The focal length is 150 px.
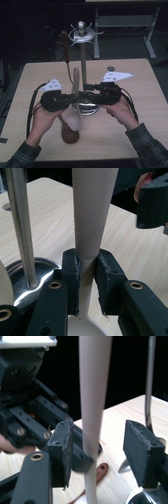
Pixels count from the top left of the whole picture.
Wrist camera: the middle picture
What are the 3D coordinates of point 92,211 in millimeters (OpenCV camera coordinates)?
(4, -18, 68)

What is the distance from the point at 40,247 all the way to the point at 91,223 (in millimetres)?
305

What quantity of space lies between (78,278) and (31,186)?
1.889 feet

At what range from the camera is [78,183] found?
0.198ft

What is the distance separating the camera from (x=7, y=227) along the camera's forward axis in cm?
38.9

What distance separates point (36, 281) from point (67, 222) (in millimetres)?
224

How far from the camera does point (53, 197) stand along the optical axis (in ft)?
1.72

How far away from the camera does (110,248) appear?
398 millimetres

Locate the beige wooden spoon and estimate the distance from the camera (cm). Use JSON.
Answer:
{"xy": [92, 213], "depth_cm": 6.9}

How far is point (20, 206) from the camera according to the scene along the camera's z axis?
0.490ft

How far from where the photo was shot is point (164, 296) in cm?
32.9

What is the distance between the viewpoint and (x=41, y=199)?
504 mm

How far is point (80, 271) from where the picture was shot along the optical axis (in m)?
0.10

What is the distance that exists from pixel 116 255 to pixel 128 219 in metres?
0.18

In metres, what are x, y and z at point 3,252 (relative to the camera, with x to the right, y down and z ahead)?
(-0.181, 0.001, 0.330)

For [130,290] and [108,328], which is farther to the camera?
[108,328]

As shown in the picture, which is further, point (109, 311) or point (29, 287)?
point (29, 287)

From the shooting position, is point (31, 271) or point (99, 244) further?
point (31, 271)
